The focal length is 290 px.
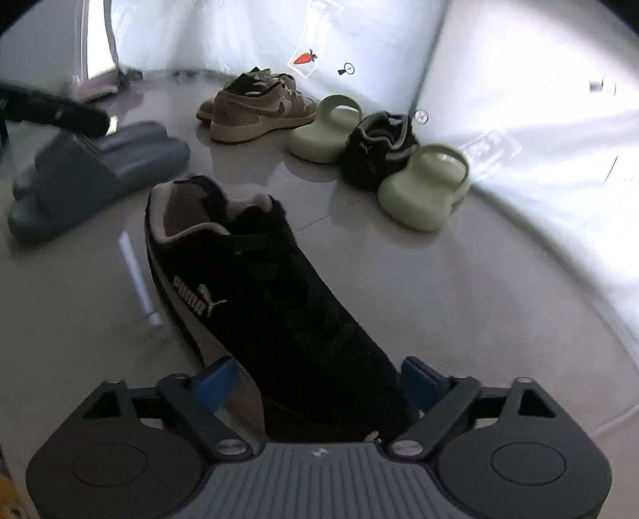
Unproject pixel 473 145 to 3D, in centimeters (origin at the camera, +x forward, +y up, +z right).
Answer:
(43.1, 25.8, 27.9)

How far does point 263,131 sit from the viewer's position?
1.467 ft

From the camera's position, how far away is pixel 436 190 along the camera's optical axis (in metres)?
0.372

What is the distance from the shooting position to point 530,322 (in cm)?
28.8

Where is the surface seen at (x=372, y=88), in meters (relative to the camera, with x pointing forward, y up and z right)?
(0.501, 0.417, 0.114)

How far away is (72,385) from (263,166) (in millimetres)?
354

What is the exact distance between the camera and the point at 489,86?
1.151ft

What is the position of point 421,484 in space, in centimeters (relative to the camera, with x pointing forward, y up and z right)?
(4.3, -3.5, 1.9)

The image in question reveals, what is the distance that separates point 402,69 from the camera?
17.15 inches

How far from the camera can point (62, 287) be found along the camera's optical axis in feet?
0.674

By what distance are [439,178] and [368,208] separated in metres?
0.133

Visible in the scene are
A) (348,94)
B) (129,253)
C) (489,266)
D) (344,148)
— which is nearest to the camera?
(129,253)

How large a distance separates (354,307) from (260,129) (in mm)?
357

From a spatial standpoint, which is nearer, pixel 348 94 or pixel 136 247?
pixel 136 247

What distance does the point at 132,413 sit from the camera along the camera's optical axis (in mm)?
61

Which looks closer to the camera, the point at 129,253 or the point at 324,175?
the point at 129,253

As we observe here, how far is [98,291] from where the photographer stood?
0.214 meters

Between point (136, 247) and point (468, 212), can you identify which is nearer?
point (136, 247)

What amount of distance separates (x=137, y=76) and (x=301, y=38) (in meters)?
0.559

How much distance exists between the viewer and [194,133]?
0.440 meters

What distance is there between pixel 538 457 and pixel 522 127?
0.526m

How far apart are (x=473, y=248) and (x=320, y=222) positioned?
0.209m

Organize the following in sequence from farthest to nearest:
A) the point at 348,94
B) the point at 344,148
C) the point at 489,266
the point at 348,94
the point at 344,148
the point at 489,266
